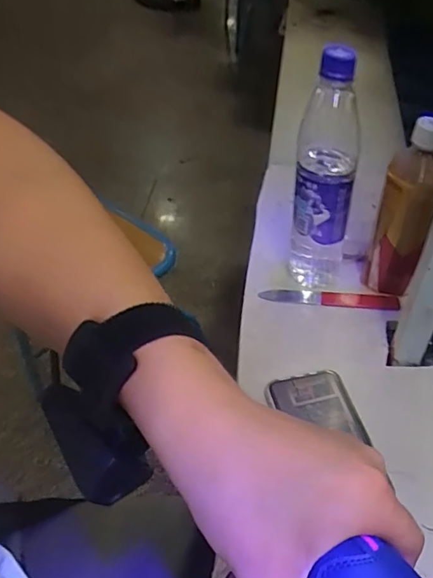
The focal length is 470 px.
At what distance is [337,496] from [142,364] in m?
0.106

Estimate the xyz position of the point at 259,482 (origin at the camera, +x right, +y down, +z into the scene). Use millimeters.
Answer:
(18, 82, 192)

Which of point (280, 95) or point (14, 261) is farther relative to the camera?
point (280, 95)

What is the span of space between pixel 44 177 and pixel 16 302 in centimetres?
6.5

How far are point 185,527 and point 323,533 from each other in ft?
1.498

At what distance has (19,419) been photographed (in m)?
1.427

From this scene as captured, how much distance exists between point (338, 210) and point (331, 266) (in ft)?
0.294

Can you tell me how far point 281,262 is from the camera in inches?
25.56

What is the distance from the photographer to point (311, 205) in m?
0.544

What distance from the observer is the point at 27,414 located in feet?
4.710

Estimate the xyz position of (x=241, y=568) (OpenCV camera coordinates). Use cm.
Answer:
(0.9, 11.8, 18.0)

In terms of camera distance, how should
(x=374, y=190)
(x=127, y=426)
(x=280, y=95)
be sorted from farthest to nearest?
1. (x=280, y=95)
2. (x=374, y=190)
3. (x=127, y=426)

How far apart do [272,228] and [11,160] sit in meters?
0.452

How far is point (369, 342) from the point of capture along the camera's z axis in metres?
0.530

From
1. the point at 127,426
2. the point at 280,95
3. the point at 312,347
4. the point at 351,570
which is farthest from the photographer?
the point at 280,95

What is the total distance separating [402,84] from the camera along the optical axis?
1329mm

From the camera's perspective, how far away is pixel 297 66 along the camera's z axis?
1.271 m

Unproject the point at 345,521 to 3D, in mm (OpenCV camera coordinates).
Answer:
(53, 96, 175)

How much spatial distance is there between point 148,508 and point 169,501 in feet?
0.099

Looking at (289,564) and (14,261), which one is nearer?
(289,564)

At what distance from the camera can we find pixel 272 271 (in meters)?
0.630

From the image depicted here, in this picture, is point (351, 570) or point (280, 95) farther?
point (280, 95)

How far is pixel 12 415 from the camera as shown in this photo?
4.687 ft
